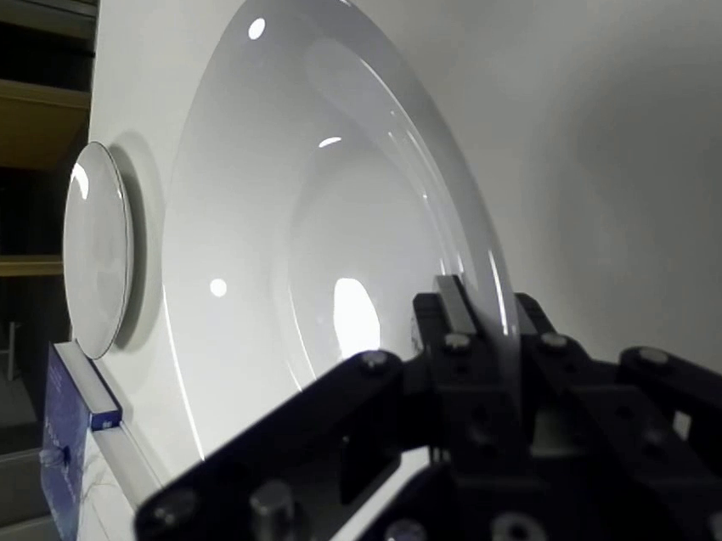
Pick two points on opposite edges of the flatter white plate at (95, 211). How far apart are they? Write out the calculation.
Actual size ≈ 22.6 cm
Opposite edges: (98, 143), (98, 357)
Size in the image = 357 − 143 = 214 px
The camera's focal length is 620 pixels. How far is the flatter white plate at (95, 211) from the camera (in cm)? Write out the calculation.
Depth = focal length × actual size / size in the image = 620 × 22.6 / 214 = 65.5 cm
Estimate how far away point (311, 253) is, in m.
0.262
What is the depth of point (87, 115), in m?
2.627
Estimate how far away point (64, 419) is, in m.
0.739
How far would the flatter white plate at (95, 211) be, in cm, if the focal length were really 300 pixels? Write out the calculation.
Depth = focal length × actual size / size in the image = 300 × 22.6 / 214 = 31.7 cm
